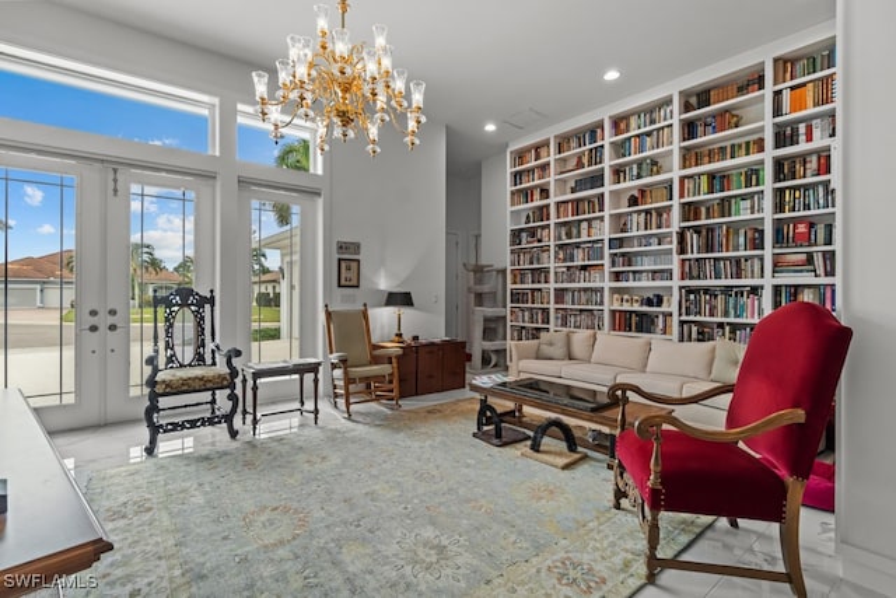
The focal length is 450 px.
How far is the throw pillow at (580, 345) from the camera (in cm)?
518.8
